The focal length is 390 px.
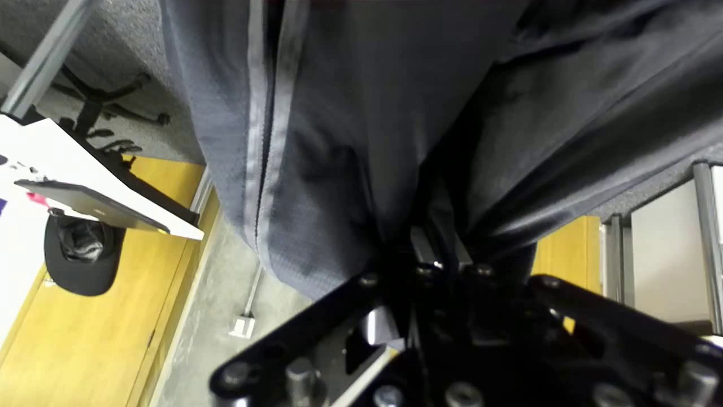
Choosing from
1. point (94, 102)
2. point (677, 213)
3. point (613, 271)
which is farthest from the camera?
point (613, 271)

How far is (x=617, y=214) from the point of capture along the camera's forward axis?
212.9 centimetres

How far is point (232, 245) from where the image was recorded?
2.00 meters

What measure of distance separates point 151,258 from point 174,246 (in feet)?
0.54

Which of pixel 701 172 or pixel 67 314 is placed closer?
pixel 701 172

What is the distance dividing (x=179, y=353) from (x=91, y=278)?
0.58 metres

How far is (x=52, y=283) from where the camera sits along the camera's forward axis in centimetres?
253.3

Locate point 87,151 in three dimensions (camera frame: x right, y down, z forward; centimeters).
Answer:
(-58.9, -11.2, 84.9)

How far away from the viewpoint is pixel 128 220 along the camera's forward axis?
1.27m

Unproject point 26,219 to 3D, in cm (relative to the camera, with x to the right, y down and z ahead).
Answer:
(-218.8, 11.0, 257.6)

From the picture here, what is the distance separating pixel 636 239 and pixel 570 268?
1.158ft

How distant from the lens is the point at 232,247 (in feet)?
6.54

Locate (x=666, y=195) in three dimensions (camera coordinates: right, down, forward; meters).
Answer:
(1.427, -0.033, 1.780)

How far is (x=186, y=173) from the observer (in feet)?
8.97

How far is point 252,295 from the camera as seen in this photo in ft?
6.17

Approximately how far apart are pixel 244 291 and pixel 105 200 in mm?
939

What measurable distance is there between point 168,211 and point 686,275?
194.6 cm

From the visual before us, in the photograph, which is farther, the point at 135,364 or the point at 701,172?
the point at 135,364

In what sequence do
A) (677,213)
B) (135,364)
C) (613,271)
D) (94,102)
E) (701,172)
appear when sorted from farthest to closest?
1. (135,364)
2. (613,271)
3. (94,102)
4. (677,213)
5. (701,172)

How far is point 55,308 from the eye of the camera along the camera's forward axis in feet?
8.10

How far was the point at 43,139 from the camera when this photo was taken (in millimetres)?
802

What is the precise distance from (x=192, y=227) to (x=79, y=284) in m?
1.05

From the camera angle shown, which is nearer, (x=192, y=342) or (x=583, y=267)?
(x=192, y=342)
